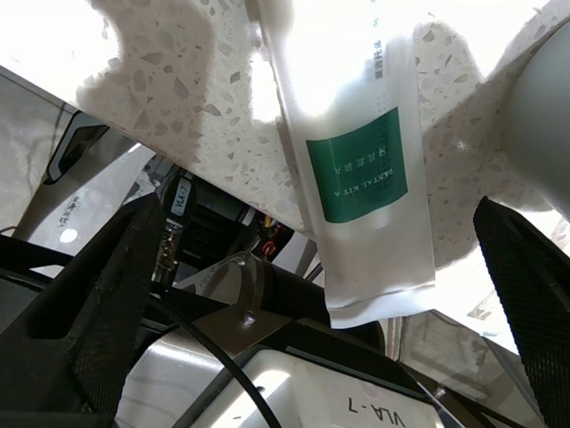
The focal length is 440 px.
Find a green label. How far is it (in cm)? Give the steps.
Pixel: (357, 158)
Endpoints: (318, 185), (402, 154)
Apparent span = sqrt((402 - 318)^2 + (185 - 154)^2) = 90 px
Real span ≈ 2.6 cm
Depth = focal length * real span / apparent span = 440 * 2.6 / 90 = 12.7 cm
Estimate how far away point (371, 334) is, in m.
0.44
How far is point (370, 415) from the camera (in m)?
0.32
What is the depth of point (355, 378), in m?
0.35
